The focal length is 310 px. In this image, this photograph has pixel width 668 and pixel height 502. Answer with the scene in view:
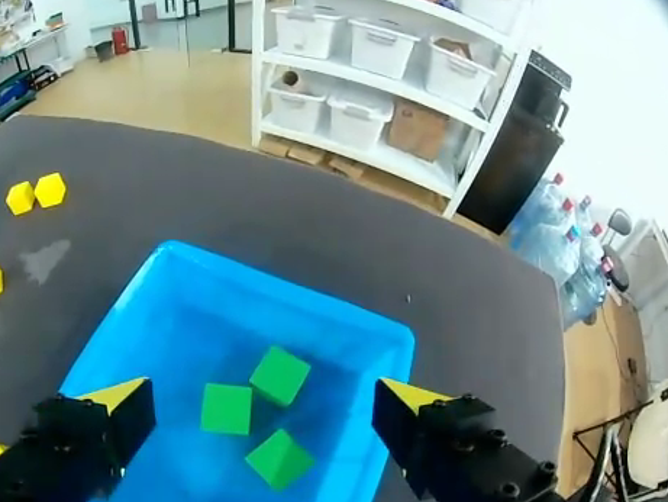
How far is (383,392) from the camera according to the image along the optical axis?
0.101 metres

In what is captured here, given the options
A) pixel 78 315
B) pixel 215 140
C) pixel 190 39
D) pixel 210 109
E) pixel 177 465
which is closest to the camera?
pixel 177 465

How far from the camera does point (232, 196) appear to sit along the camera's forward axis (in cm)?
31.3

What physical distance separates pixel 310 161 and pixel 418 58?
782 mm

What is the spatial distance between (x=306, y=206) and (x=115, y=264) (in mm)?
203

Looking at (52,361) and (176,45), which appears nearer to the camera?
(52,361)

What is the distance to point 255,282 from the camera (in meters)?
0.173

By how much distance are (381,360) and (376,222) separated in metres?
0.171

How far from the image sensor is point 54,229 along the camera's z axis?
0.784 ft

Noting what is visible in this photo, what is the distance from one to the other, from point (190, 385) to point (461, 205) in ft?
5.220

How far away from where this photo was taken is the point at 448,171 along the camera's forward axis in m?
1.512

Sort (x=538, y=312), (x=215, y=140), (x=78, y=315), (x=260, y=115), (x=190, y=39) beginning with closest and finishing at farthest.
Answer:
(x=78, y=315), (x=538, y=312), (x=260, y=115), (x=215, y=140), (x=190, y=39)

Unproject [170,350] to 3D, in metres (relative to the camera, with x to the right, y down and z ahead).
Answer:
(-0.119, 0.073, 0.195)

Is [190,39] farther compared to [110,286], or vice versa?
[190,39]

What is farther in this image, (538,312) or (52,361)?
(538,312)

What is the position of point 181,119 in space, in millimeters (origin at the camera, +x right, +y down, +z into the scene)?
(-945, -886, 1694)

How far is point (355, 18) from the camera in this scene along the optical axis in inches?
44.52

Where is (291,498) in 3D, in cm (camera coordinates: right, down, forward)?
(-1.9, 16.0, 15.1)

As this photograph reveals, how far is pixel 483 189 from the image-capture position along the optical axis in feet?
4.638

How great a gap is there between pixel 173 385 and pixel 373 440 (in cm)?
14.2

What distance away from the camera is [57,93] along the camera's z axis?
191.1 cm

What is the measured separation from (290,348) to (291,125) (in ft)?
4.798

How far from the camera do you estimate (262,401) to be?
0.625ft
